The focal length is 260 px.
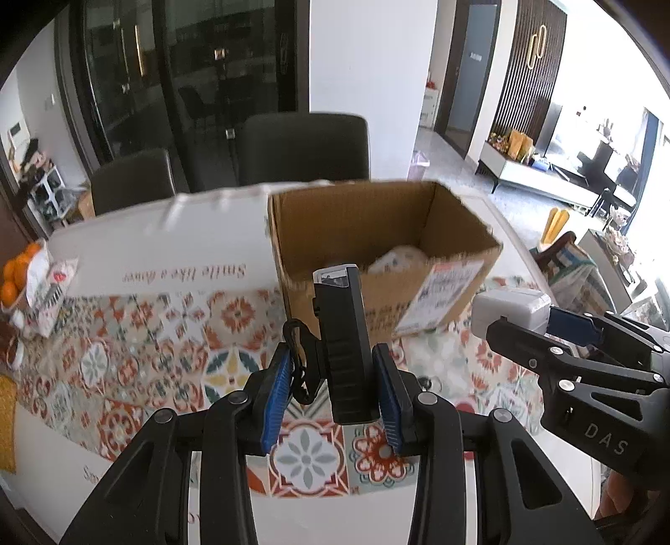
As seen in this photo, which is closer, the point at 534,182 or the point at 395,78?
the point at 395,78

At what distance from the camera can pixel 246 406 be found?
0.242 feet

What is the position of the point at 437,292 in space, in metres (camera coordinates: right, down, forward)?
(0.111, 0.008, 0.256)

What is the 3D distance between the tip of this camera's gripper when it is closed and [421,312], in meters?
0.185

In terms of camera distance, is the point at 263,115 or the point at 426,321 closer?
the point at 426,321

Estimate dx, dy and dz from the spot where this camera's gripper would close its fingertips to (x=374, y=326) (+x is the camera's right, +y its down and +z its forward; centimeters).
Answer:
(4.7, 1.0, 14.8)

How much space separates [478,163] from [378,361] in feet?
9.240

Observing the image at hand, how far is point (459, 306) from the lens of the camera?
1.011ft

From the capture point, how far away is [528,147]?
61.54 inches

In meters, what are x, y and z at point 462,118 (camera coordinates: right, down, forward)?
(1.718, -2.213, 2.566)

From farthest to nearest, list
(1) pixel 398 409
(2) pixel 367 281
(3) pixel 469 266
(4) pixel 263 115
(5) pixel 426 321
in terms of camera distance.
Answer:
1. (4) pixel 263 115
2. (5) pixel 426 321
3. (3) pixel 469 266
4. (2) pixel 367 281
5. (1) pixel 398 409

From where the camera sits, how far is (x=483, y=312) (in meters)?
0.135

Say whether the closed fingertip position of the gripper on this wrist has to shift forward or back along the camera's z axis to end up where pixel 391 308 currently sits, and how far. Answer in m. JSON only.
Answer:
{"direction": "forward", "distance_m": 0.124}

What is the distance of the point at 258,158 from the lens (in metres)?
0.661

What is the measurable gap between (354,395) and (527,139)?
2.604m

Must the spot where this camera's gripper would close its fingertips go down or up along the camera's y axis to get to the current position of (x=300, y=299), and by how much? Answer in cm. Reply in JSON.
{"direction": "up", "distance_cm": 2.4}

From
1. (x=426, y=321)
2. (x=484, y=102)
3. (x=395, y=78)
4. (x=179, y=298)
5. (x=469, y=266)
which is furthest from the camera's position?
(x=484, y=102)

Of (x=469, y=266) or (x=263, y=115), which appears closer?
(x=469, y=266)

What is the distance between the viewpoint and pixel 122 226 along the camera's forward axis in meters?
0.482

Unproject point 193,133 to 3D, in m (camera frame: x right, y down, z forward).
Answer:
(-0.817, -0.892, 1.162)

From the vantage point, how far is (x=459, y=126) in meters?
2.685

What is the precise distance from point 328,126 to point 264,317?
22.26 inches

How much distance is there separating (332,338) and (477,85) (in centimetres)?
364.9

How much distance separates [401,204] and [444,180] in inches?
82.12

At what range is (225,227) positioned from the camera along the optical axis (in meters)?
0.467

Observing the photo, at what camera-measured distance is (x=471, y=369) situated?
312 mm

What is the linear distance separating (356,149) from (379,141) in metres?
0.760
